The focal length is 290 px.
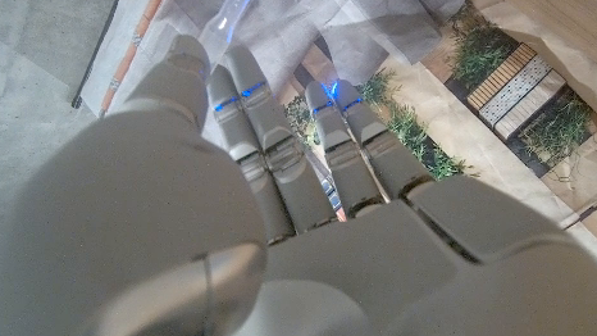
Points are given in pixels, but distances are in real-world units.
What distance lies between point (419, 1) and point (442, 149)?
0.840 ft

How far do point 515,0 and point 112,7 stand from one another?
102.6cm

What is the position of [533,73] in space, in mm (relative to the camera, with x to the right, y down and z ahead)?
(378, -139, 431)

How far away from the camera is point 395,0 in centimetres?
53.1

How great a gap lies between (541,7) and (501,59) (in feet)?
0.263

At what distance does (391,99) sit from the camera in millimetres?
518

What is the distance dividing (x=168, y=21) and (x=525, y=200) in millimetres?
884

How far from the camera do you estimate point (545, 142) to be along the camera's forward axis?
43.2 cm

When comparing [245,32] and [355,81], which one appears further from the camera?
[245,32]

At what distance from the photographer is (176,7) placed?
74.9 cm

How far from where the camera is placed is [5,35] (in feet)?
2.470

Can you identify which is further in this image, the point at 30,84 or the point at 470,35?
the point at 30,84

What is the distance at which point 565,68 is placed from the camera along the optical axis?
0.424 m

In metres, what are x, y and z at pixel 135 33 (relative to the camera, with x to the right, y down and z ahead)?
(-0.463, -0.353, 0.829)

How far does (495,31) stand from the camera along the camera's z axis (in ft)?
1.478

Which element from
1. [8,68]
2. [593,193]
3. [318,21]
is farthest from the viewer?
[8,68]

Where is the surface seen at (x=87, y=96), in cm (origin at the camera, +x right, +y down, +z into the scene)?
(-67.6, -21.4, 95.8)

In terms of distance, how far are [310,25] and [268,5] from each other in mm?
107

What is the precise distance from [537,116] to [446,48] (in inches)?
6.88

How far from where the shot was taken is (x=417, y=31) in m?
0.498

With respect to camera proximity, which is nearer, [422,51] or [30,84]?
[422,51]

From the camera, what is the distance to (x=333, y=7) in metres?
0.587

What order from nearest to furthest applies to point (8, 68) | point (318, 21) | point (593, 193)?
1. point (593, 193)
2. point (318, 21)
3. point (8, 68)
